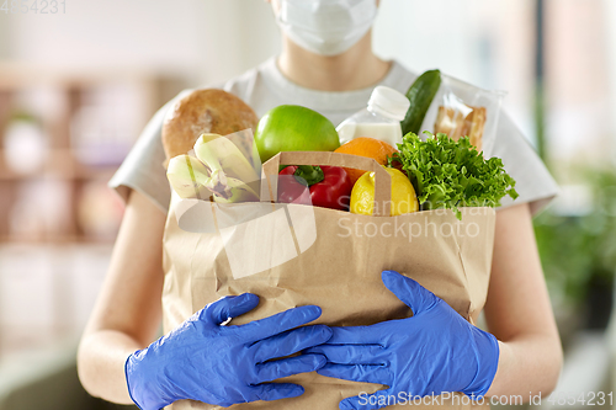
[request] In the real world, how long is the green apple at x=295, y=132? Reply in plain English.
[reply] I'd say 0.079 m.
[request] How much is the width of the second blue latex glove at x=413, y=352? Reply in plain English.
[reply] That'd be about 0.114 m.
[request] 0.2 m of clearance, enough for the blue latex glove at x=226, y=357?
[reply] yep
